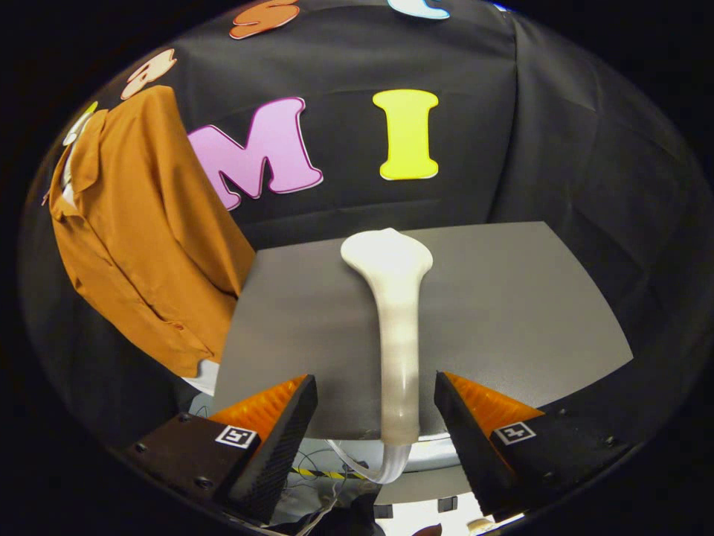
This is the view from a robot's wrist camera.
how much farther pixel (561, 168) is than the table @ (526, 313): 24 cm
real distance the table @ (526, 313) to the steamer @ (394, 327): 16 cm
farther from camera (pixel (177, 295) vs the steamer @ (394, 327)): pixel (177, 295)
more distant: pixel (404, 417) or pixel (326, 421): pixel (326, 421)
